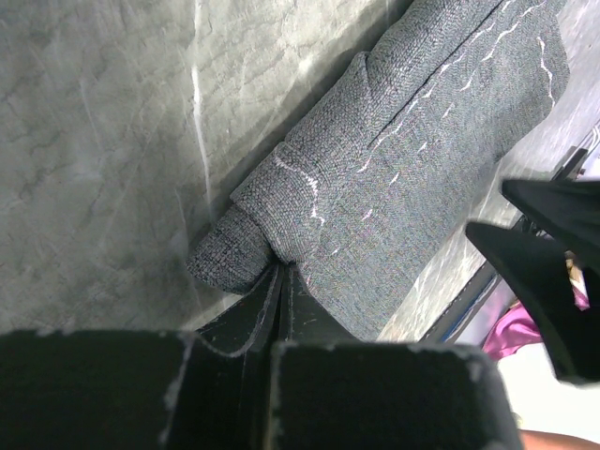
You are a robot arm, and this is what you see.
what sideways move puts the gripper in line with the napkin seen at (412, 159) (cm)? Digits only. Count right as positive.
+6.6
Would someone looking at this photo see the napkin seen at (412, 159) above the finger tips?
yes
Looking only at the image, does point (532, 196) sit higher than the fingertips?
yes
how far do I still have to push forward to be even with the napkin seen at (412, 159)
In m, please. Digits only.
0.071
